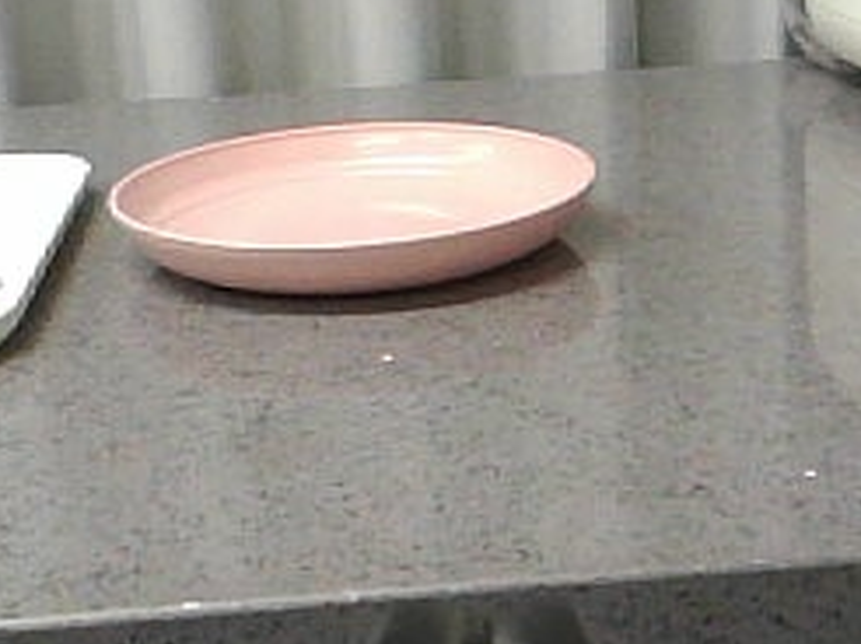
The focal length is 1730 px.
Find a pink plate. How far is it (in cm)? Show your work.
Location: (337, 208)
Edge pixels: (110, 208), (575, 208)
Size in pixels = 575 - 110 = 465 px
Real size ~ 18.8 cm
Distance from the camera = focal length * real size / size in pixels = 1730 * 18.8 / 465 = 69.9 cm
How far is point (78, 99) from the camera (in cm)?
107.0
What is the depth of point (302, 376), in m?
0.579
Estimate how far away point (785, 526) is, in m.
0.458
